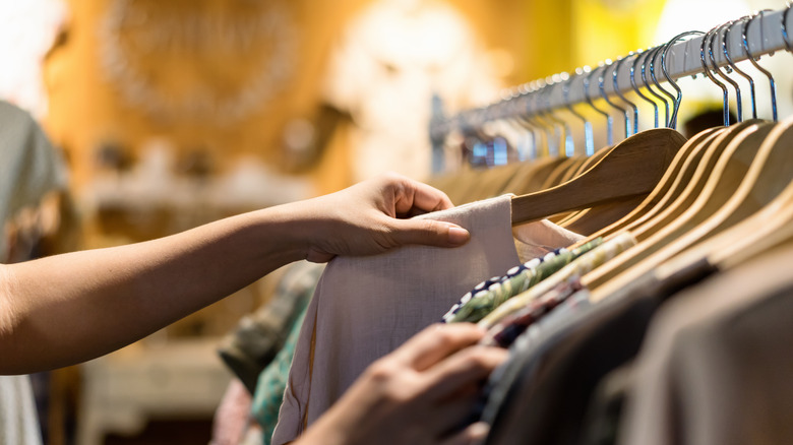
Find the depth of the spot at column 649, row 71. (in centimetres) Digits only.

112.2

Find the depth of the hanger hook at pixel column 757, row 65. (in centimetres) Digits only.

101.7

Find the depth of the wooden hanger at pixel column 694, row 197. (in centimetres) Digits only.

95.6

